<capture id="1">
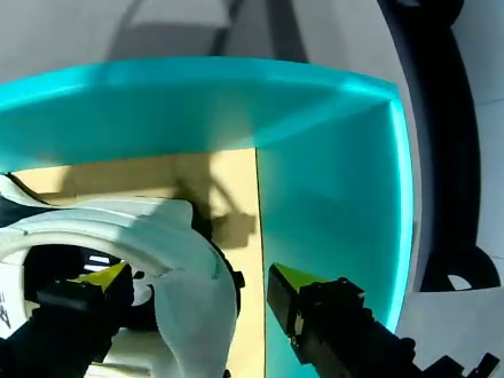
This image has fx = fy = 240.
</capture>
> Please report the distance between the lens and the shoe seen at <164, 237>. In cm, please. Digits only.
9.7
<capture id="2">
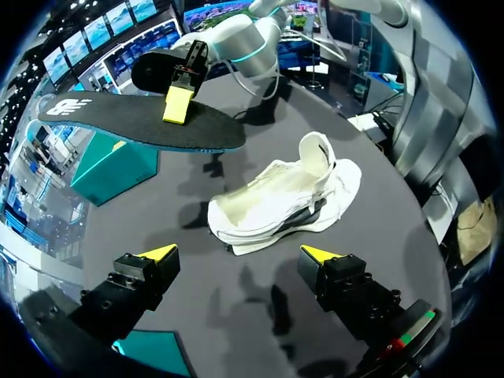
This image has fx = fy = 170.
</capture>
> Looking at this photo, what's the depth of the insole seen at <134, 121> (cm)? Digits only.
11.3
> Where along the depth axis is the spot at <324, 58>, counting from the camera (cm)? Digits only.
279.9
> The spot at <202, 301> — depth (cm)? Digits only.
24.1
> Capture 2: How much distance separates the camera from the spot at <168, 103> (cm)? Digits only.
13.0
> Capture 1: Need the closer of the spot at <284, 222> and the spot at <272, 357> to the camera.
spot at <284, 222>
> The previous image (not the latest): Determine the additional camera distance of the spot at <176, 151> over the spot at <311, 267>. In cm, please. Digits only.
2.5
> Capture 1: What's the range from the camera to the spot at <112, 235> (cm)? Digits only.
8.0
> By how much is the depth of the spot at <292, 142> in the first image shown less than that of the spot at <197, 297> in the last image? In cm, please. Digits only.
10.5
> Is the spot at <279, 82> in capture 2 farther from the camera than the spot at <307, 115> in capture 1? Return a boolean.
true
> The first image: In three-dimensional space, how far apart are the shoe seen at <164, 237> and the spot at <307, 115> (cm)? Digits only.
7.8
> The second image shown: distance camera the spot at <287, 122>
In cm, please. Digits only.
45.5
